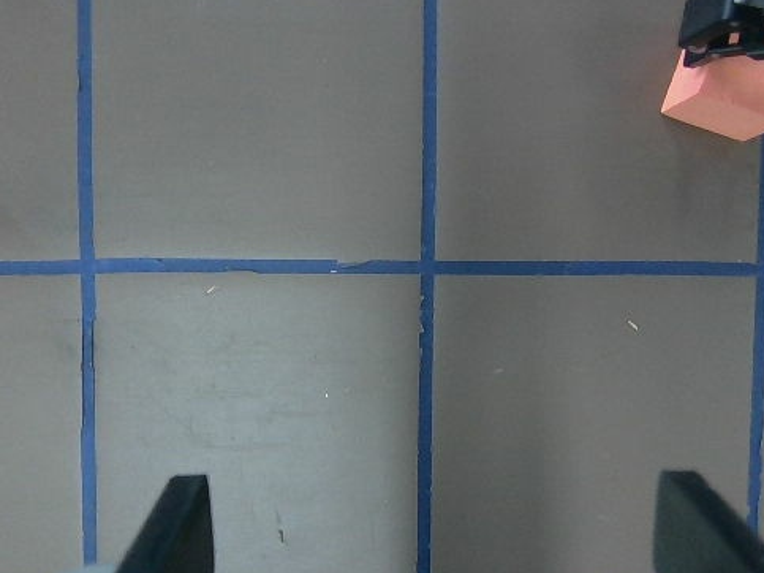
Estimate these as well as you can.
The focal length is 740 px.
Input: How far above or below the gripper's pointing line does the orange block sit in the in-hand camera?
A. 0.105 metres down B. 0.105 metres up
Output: B
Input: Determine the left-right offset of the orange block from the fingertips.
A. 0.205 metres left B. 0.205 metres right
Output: B
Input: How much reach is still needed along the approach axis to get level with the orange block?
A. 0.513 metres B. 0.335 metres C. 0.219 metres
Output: B
